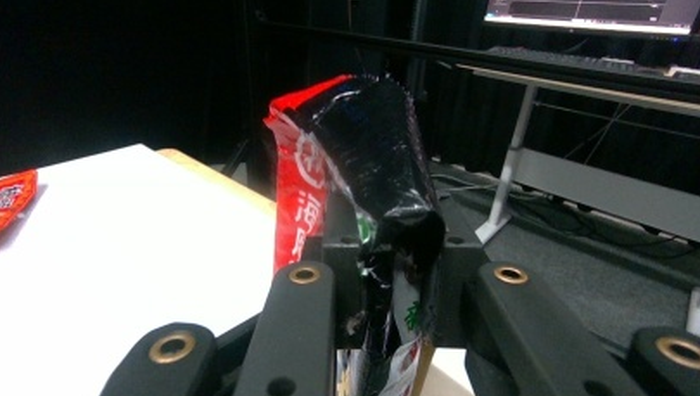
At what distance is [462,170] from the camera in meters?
2.228

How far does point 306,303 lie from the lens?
0.210 feet

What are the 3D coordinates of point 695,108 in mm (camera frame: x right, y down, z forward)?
(701, -182, 761)

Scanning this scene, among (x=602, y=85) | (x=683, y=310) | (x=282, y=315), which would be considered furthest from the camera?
(x=683, y=310)

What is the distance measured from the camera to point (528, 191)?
6.628 ft

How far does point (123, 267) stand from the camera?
0.412 metres

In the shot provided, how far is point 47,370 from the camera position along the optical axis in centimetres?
29.9

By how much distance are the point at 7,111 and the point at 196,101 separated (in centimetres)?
59.6

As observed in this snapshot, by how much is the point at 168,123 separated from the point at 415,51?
993 mm

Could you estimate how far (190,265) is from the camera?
42.1 centimetres

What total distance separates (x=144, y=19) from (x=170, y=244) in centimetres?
113.9

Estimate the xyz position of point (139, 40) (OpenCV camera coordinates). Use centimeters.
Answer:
(-71.6, -53.4, 126.7)

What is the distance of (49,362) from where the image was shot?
1.004ft

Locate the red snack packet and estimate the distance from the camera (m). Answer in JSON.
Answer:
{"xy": [6, 201], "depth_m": 0.493}

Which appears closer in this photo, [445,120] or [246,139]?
[246,139]

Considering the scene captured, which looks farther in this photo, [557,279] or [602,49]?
[557,279]

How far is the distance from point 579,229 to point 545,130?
20.29 inches

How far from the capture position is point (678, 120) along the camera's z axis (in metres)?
1.345
